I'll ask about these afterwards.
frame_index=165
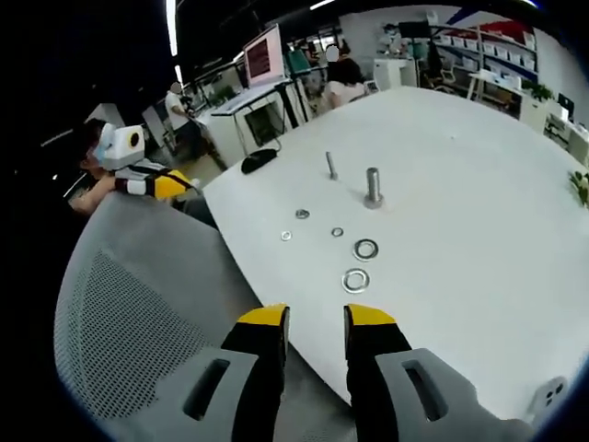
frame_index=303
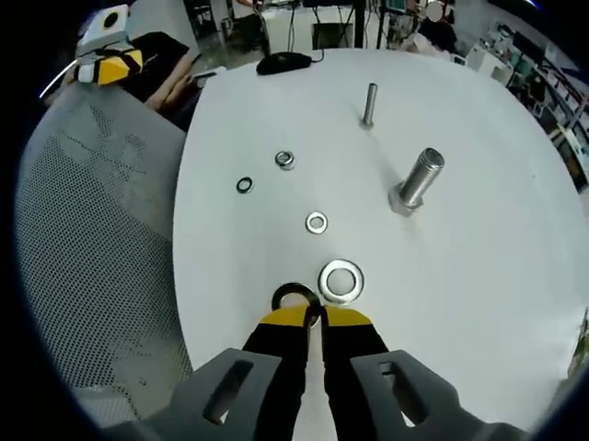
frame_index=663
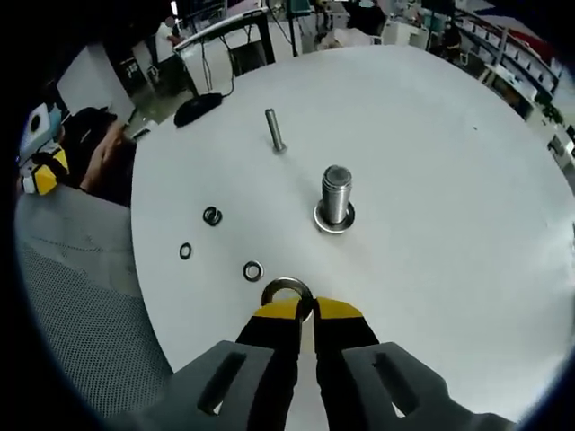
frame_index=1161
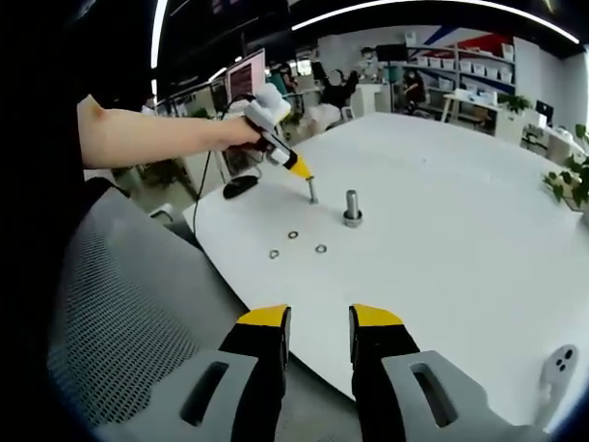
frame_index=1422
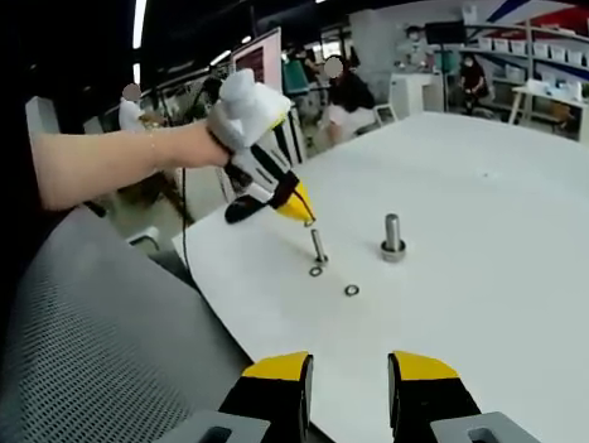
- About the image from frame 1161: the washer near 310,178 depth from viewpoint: 41.8 cm.
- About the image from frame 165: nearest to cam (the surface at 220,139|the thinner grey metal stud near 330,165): The thinner grey metal stud near 330,165.
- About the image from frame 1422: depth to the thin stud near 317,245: 40.0 cm.
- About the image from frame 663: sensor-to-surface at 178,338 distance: 13.4 cm.
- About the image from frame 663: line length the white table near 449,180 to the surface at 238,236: 25.4 cm.
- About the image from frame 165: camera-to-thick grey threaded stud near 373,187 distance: 28.6 cm.
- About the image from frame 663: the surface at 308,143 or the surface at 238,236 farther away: The surface at 308,143.
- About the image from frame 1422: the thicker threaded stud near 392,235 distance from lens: 34.3 cm.
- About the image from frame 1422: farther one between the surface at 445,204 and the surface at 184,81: The surface at 184,81.
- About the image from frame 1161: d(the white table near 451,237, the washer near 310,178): 30.5 cm.
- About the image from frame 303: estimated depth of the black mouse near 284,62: 28.4 cm.
